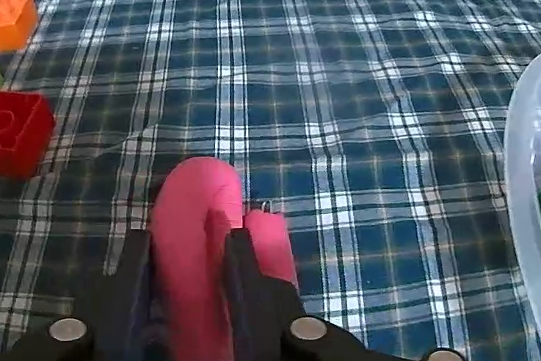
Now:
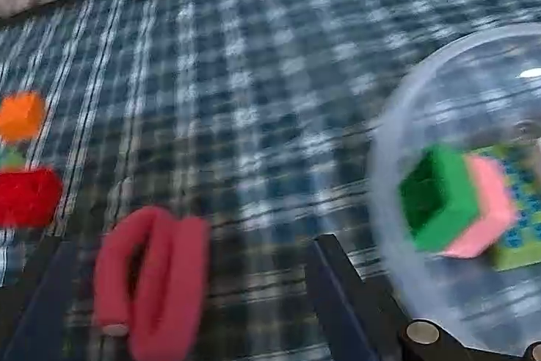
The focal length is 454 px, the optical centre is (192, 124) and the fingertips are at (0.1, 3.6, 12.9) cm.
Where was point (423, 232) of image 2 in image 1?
out of view
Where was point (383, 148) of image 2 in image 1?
[516, 148]
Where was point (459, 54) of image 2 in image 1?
out of view
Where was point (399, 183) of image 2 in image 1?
[537, 196]
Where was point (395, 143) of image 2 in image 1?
[526, 144]
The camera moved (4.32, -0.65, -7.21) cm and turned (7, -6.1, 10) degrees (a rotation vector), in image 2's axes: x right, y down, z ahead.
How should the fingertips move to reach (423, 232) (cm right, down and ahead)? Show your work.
Match in image 1: out of view, so can't triangulate
Depth by eye: about 15.5 cm
Right of the camera: about 8.9 cm
Down from the camera: about 4.2 cm
Offset = (right, down, depth) - fingertips = (8.9, 4.2, 15.5) - (0.1, 3.6, 12.9) = (8.8, 0.6, 2.6) cm
Between the fingers? no
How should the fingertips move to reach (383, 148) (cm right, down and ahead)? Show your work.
Match in image 1: (516, 148)
Lens distortion: too large to triangulate
Depth by eye: about 18.8 cm
Right of the camera: about 8.5 cm
Down from the camera: about 1.1 cm
Offset = (right, down, depth) - fingertips = (8.5, 1.1, 18.8) - (0.1, 3.6, 12.9) = (8.4, -2.5, 5.9) cm
Between the fingers? no
